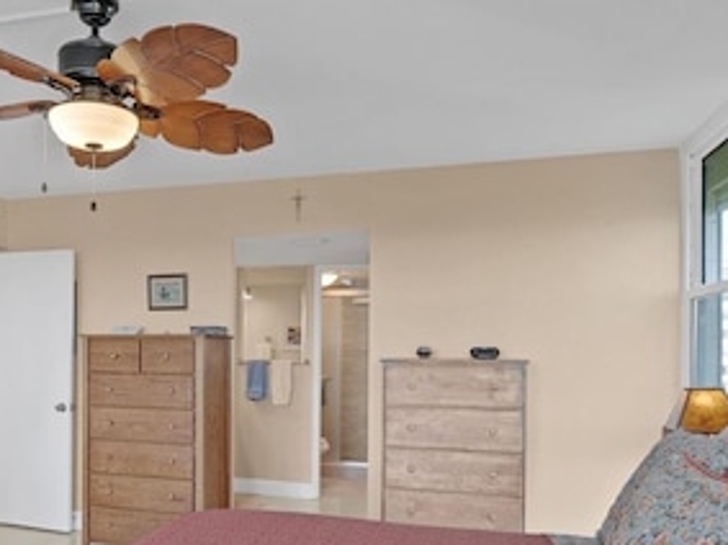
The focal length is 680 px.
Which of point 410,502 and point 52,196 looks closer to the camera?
point 410,502

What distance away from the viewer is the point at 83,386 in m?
4.10

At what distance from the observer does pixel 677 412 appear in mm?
2969

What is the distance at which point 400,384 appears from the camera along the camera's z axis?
411 cm

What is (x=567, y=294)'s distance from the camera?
427 centimetres

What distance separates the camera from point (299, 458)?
5.91m

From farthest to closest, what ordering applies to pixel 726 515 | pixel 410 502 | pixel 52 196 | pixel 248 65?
1. pixel 52 196
2. pixel 410 502
3. pixel 248 65
4. pixel 726 515

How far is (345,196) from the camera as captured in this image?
4.52 m

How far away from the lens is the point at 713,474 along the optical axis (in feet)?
5.68

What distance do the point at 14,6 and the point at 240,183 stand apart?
97.9 inches

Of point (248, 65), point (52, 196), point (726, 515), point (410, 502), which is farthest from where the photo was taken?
point (52, 196)

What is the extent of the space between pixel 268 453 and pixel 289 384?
0.67 m

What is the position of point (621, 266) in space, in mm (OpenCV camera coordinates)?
(1394, 0, 4249)

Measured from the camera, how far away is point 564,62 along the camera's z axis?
301 cm

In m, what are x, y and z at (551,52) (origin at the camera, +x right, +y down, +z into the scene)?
(0.67, -0.81, 2.91)

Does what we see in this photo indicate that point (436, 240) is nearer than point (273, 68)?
No

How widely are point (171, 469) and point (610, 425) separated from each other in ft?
8.46

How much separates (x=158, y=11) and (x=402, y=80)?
3.74 ft

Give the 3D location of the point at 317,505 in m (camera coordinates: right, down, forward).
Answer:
(-0.41, 1.96, 5.57)

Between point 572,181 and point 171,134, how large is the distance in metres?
2.70

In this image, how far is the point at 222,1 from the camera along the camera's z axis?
228cm

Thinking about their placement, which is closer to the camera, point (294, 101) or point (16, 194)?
point (294, 101)

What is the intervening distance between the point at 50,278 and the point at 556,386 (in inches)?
134
